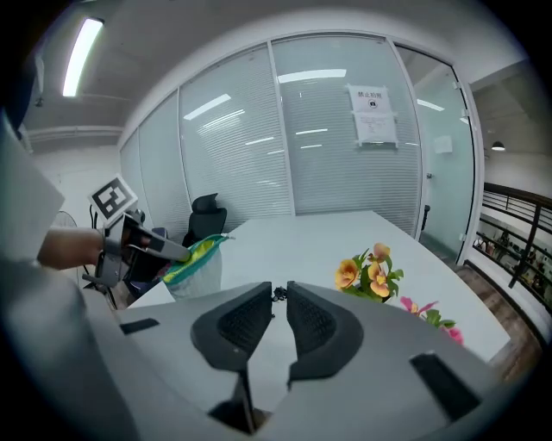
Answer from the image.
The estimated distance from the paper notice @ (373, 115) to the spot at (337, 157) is 44 cm.
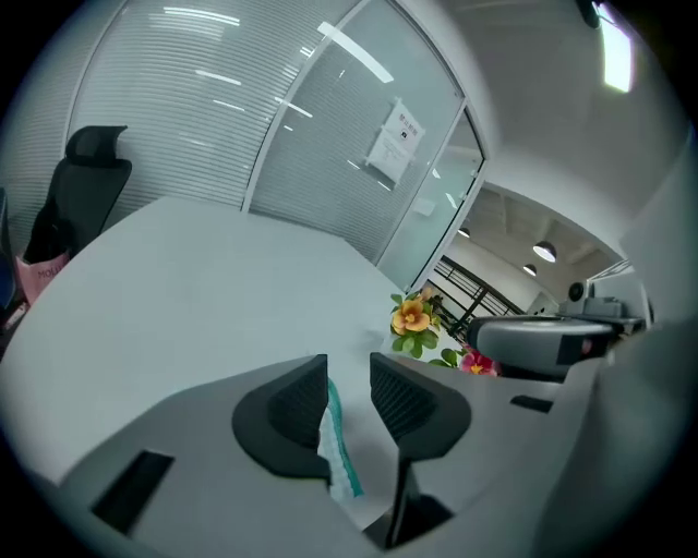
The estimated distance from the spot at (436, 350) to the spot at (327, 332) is 32 cm.
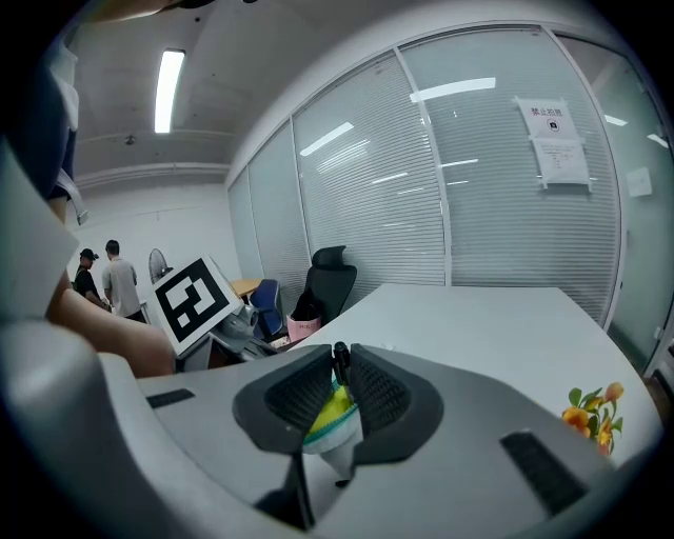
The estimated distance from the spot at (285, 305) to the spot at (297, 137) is 190 cm.
